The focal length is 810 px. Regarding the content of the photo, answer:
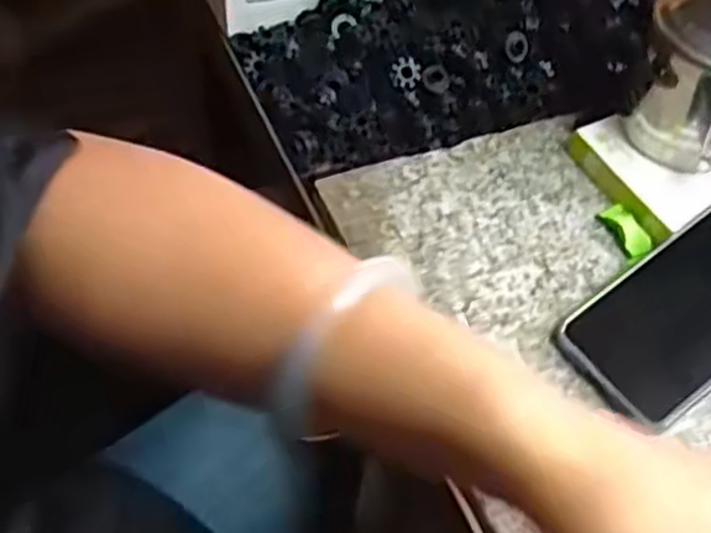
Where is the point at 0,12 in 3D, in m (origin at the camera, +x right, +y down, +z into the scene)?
(-0.423, -0.305, 1.044)

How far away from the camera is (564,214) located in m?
0.469

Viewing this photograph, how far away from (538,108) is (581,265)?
4.93 inches

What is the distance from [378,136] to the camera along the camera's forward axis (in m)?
0.511

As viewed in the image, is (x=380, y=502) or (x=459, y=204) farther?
(x=380, y=502)

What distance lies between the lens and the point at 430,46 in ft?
1.738

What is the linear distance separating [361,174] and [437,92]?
0.283 ft

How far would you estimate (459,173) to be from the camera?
1.588ft

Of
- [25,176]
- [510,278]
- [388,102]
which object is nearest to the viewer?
[25,176]

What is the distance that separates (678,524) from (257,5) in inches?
17.62

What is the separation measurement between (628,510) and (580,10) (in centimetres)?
42.5

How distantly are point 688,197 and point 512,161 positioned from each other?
10.7 cm

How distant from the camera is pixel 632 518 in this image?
0.650 feet

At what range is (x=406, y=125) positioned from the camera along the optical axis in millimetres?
514

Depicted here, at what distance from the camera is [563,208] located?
0.472 meters

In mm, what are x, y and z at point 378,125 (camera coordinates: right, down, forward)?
(16, -89, 516)

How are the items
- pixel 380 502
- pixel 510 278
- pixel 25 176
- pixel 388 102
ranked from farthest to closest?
1. pixel 380 502
2. pixel 388 102
3. pixel 510 278
4. pixel 25 176

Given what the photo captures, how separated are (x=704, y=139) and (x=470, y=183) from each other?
13.8 centimetres

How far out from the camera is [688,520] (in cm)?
19.6

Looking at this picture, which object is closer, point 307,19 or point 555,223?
point 555,223

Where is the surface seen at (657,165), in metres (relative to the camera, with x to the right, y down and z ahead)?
(0.183, -0.062, 0.472)

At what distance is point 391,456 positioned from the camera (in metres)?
0.264

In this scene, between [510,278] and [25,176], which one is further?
[510,278]
